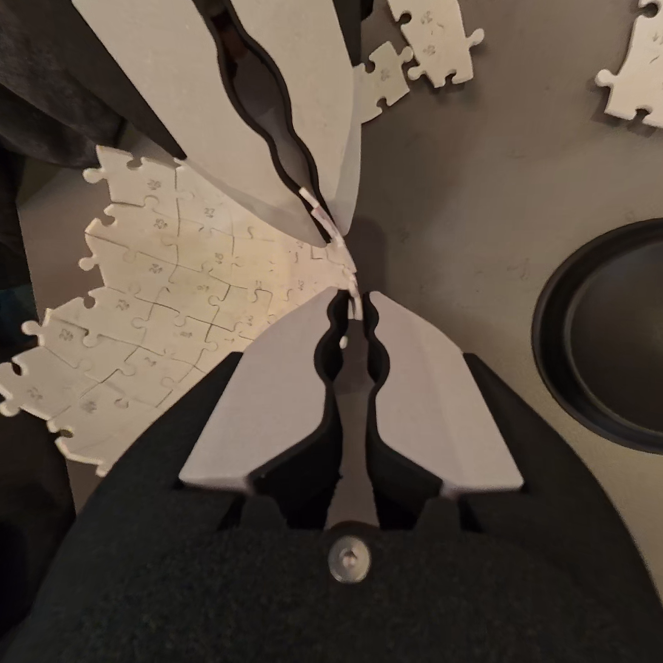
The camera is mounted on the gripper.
Q1. Given point (169, 95) and point (220, 319), return the one farther from the camera. Tell me briefly.
A1. It's point (220, 319).

Q2. If I'm looking through this camera, how far away is point (19, 446)? Report lengths in inches. Tell me briefly.
A2. I'd say 12.4 inches.

Q3. Depth of point (46, 176) minus depth of point (90, 237)? Report lengths in inches. Tell me briefly.
A3. Around 4.1 inches, I think.

Q4. Camera distance of point (60, 440)? Report lengths in inches. Tell me briefly.
A4. Its depth is about 5.3 inches.

Q5. Estimate the distance between the camera and point (339, 267). Report lengths in inches. Tell me briefly.
A5. About 5.8 inches from the camera.

Q6. Between point (19, 446) and point (169, 95), what's the distance? Report lengths in inches. Tell me briefly.
A6. I'd say 13.8 inches.

